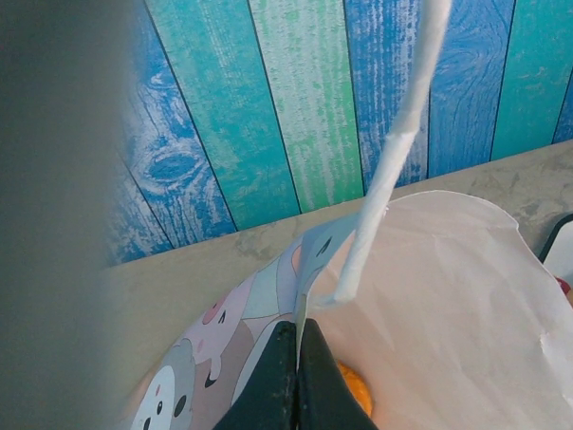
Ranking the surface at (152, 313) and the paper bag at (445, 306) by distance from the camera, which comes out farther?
The surface at (152, 313)
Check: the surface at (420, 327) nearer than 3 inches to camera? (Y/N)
N
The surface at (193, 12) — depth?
14.1 inches
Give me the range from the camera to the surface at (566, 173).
18.1 inches
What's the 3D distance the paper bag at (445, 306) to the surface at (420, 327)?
0.6 inches
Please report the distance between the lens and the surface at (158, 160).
17.8 inches
